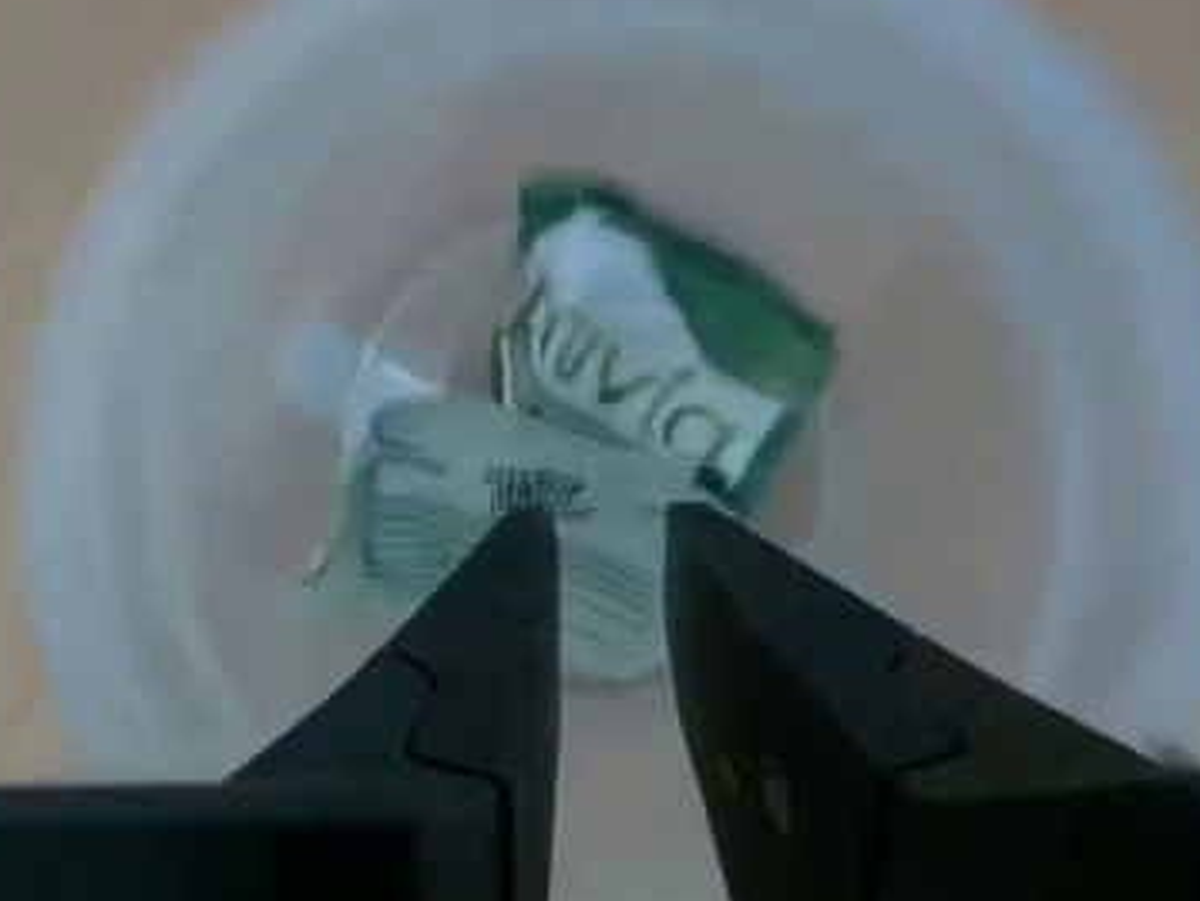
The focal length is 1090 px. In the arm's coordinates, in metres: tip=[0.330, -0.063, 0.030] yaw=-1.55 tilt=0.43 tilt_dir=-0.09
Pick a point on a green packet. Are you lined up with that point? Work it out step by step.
Green packet: pixel (660, 351)
Where the gripper would land: (566, 514)
Offset right in the image ≈ 0.011 m
Offset up in the image ≈ 0.022 m
Image right, in the arm's axes = (cos(yaw), sin(yaw)) = (cos(-1.55), sin(-1.55)) = (0.021, -1.000)
Image up, in the arm's axes = (-sin(yaw), cos(yaw)) = (1.000, 0.021)
Move = offset right × image right + offset up × image up = 0.011 × (0.021, -1.000) + 0.022 × (1.000, 0.021) = (0.022, -0.011) m
Goal = tip + move = (0.330, -0.063) + (0.022, -0.011) = (0.352, -0.074) m
Length of the move = √(0.022² + (-0.011)²) = 0.025 m
Lined up (within 0.02 m)? 0.025 ≥ 0.02, so no
